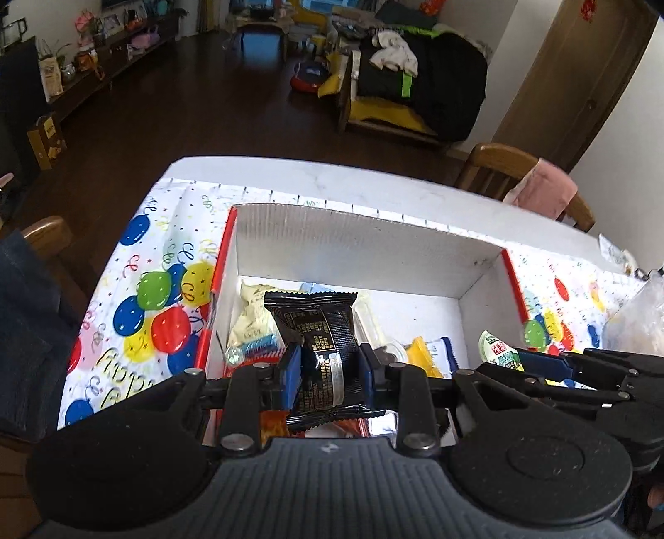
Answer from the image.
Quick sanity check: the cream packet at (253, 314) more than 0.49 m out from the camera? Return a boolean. False
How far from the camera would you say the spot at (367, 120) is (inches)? About 71.1 in.
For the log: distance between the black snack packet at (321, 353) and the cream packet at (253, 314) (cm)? Just about 14.0 cm.
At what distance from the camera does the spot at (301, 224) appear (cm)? Maybe 28.1 cm.
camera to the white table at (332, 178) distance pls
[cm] Close to 46.5 cm.
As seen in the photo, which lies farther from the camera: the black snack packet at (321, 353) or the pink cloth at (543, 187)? That would be the pink cloth.
